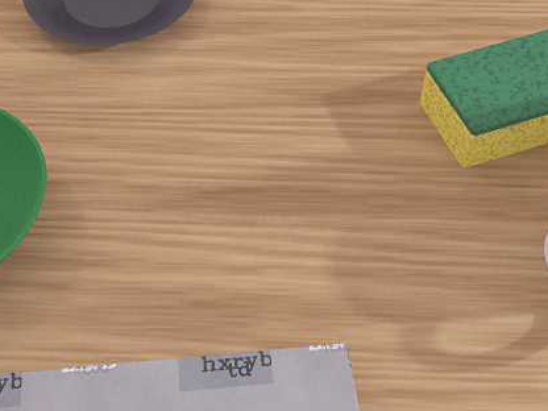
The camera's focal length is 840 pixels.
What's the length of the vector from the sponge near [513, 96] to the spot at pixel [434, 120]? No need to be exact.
6 centimeters.

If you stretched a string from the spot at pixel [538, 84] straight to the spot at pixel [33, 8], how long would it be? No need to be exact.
38 centimeters.

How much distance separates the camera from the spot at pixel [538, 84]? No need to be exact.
58 centimeters.

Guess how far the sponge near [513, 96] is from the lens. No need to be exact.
58 centimeters.

